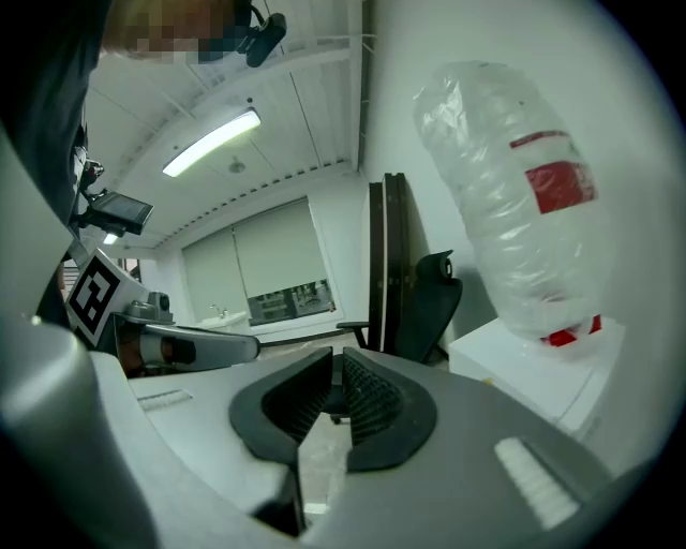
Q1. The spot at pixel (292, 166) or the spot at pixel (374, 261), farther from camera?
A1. the spot at pixel (292, 166)

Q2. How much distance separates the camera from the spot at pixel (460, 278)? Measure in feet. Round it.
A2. 3 ft

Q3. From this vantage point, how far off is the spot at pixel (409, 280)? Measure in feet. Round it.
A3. 4 ft

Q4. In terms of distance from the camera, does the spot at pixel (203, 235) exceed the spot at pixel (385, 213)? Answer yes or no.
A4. yes

